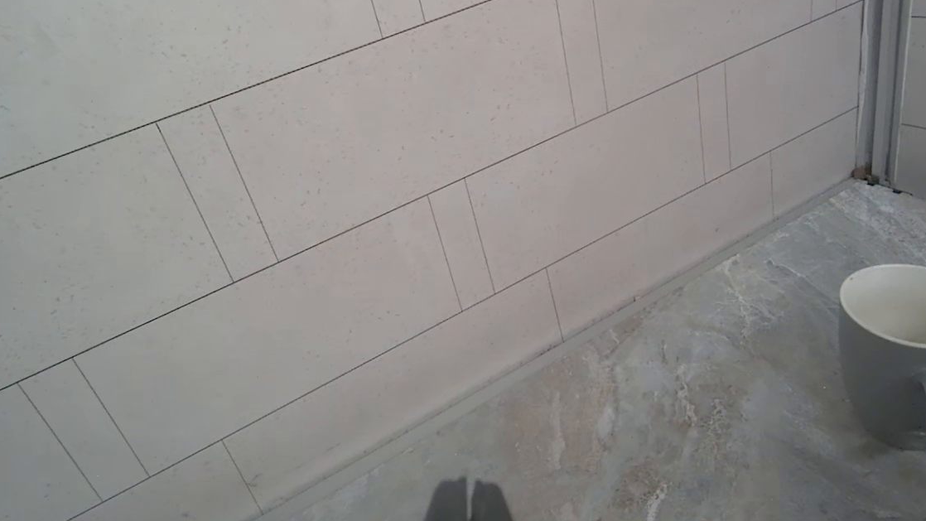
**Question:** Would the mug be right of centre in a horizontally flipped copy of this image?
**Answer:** no

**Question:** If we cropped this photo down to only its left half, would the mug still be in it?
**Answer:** no

